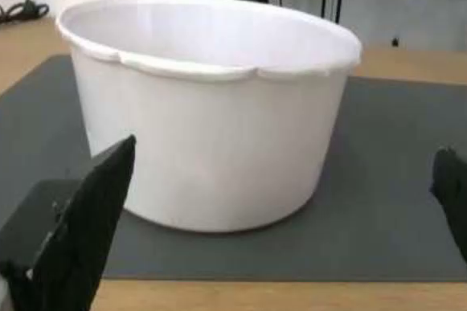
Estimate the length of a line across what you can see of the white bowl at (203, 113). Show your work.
True span ~ 17.6 cm
Opposite edges: (80, 98), (332, 130)
Span in pixels = sqrt((332 - 80)**2 + (130 - 98)**2) = 254 px
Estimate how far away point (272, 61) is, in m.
0.39
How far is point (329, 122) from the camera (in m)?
0.28
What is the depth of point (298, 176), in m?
0.28
